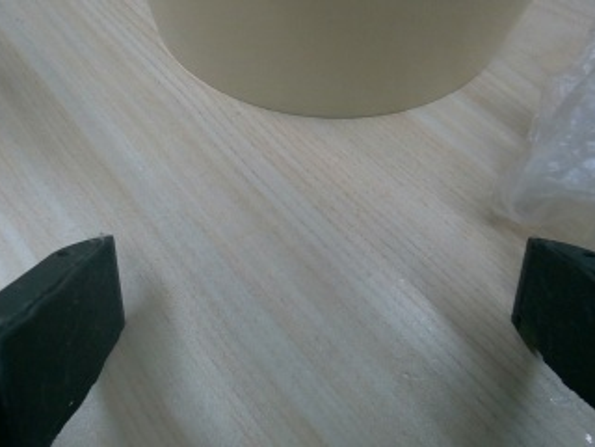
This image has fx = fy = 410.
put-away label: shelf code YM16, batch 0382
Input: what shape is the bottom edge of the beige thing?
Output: it's curved, like part of a circle.
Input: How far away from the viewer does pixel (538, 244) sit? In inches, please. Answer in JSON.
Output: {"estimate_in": 3.1}
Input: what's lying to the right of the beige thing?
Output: some crinkly clear plastic
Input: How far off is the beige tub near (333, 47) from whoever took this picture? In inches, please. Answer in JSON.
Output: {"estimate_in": 4.0}
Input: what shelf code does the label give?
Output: YM16
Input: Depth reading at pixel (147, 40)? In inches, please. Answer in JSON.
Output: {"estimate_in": 5.5}
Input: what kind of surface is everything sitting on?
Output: it's a pale surface with a wood-grain pattern.
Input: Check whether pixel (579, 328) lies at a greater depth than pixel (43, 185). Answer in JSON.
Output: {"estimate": false}
